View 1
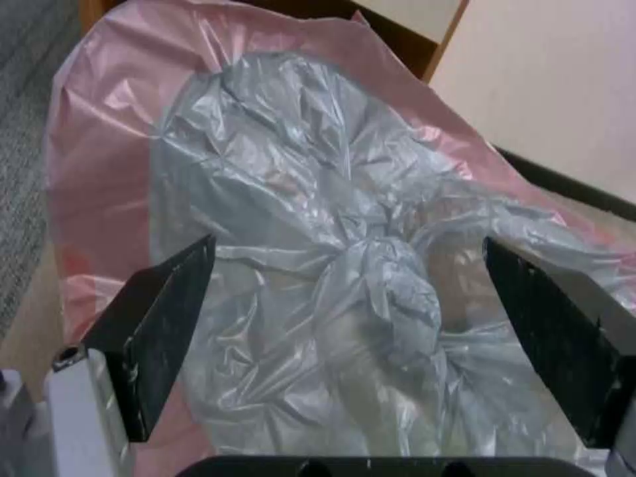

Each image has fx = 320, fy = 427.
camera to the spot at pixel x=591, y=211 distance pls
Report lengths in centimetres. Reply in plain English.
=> 105.5cm from the camera.
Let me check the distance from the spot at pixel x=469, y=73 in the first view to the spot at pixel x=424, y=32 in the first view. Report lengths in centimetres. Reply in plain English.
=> Estimated: 48.2cm.
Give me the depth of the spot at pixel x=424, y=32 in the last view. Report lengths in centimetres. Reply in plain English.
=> Maybe 36.9cm.
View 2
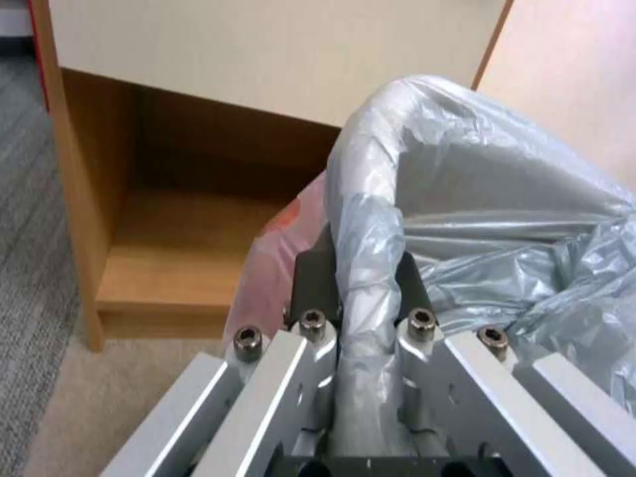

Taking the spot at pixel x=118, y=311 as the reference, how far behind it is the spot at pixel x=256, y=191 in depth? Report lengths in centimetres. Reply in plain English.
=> Roughly 20.1cm farther from the camera.
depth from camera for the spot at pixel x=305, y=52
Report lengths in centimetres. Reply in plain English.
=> I'd say 27.8cm.
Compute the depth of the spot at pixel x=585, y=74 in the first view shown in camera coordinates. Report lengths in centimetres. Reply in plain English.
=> Somewhere near 80.9cm.
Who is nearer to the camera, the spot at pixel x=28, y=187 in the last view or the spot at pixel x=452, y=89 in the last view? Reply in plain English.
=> The spot at pixel x=452, y=89 in the last view is in front.
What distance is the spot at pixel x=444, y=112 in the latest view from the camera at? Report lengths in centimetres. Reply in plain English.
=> Roughly 11.7cm from the viewpoint.
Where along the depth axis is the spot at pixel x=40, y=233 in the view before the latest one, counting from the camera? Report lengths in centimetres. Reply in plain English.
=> It's about 38.7cm away.
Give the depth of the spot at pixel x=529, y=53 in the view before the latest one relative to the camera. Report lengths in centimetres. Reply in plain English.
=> The spot at pixel x=529, y=53 in the view before the latest one sits about 76.1cm away.
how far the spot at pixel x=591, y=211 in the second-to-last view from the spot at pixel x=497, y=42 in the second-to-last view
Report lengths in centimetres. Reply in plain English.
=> My estimate is 63.4cm.
